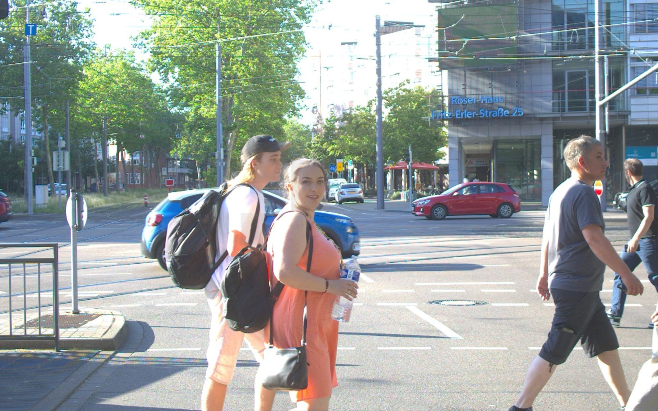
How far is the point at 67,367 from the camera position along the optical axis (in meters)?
9.76

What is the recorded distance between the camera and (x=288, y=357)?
532 centimetres

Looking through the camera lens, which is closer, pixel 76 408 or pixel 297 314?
pixel 297 314

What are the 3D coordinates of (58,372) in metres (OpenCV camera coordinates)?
(-2.15, 1.37, 9.41)

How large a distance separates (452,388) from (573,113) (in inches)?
2154

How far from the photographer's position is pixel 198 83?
77990mm

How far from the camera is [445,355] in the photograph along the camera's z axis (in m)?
10.5

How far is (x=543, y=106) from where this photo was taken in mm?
63480

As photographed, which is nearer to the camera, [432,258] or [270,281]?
[270,281]

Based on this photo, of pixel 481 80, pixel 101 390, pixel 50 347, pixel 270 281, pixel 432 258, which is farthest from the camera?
pixel 481 80

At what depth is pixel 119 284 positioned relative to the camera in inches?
732

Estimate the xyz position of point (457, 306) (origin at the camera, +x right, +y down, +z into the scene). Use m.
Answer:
(1.66, 1.33, 14.99)

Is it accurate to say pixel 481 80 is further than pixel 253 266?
Yes

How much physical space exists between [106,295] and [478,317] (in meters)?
5.87

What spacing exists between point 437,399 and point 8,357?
406cm

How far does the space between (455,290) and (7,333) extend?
24.2 feet

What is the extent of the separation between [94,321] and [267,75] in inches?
2633

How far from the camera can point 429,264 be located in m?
22.0

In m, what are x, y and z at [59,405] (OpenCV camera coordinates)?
(-1.86, 1.41, 8.16)

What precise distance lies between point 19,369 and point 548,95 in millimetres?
56003

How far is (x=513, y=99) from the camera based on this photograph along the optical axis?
62683mm

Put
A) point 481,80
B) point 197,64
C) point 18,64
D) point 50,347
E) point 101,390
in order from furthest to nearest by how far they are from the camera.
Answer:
point 18,64, point 197,64, point 481,80, point 50,347, point 101,390

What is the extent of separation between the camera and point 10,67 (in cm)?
7461
